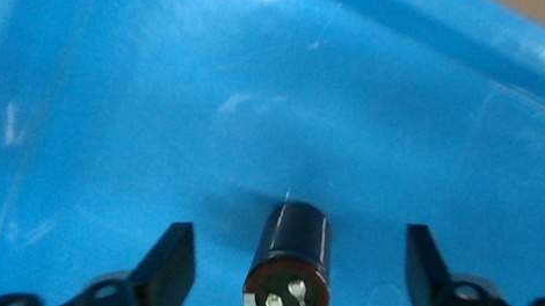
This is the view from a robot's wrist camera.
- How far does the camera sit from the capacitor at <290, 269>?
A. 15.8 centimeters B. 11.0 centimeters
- A. 15.8 centimeters
